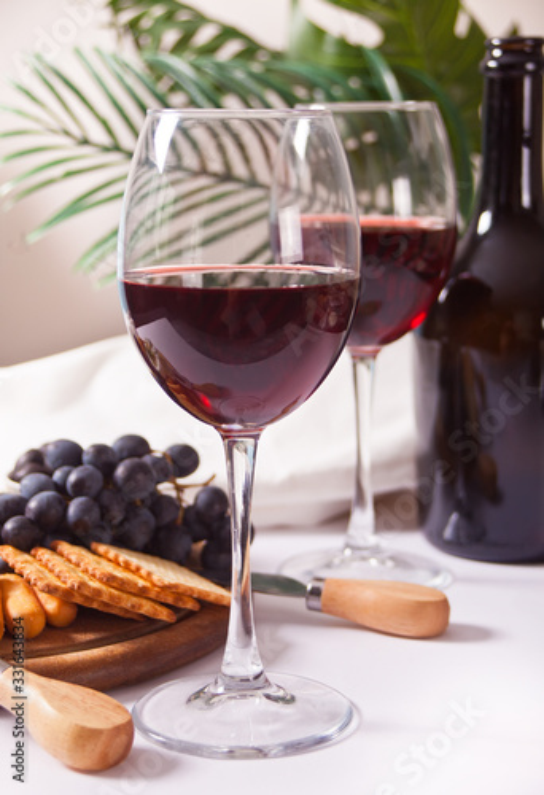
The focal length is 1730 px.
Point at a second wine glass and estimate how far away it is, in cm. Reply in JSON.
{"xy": [392, 293], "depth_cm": 73.3}
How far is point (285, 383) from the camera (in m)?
0.576
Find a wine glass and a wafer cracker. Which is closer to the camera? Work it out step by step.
Wine glass: at (239, 361), depth ≈ 56.6 cm
Wafer cracker: at (120, 576), depth ≈ 63.0 cm
Compare the depths: 56.6 < 63.0
Closer: wine glass
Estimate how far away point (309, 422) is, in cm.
87.9
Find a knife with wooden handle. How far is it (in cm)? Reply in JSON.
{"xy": [368, 603], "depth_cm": 66.9}
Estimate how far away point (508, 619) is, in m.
0.700
